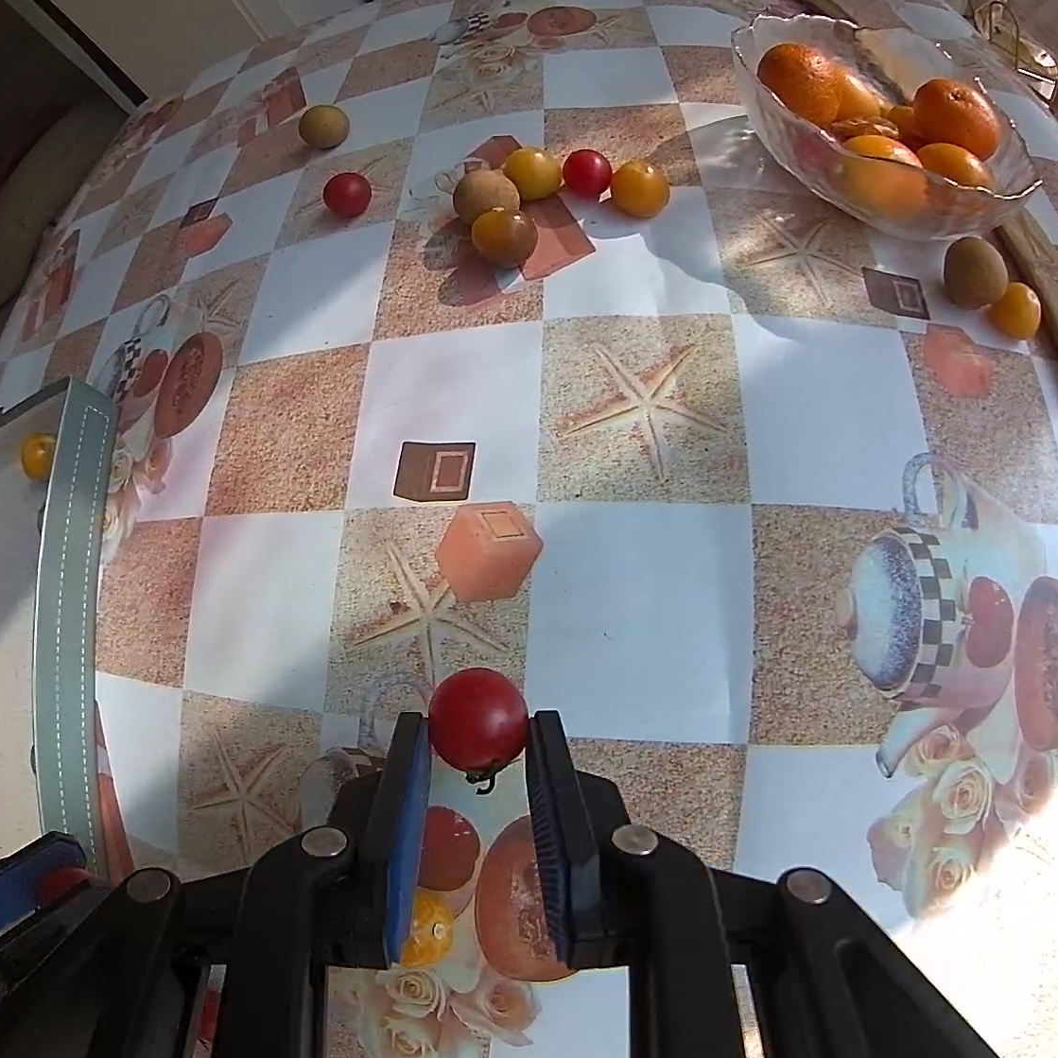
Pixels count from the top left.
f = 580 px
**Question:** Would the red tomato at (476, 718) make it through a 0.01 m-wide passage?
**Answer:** no

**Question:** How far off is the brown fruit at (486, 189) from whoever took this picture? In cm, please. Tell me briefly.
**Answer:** The brown fruit at (486, 189) is at a depth of 17.6 cm.

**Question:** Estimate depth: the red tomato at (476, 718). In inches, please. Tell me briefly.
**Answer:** The red tomato at (476, 718) has a depth from the camera of 4.5 in.

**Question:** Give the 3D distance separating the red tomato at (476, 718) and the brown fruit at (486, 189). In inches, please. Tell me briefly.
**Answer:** Straight-line distance, the red tomato at (476, 718) to the brown fruit at (486, 189): 7.1 in.

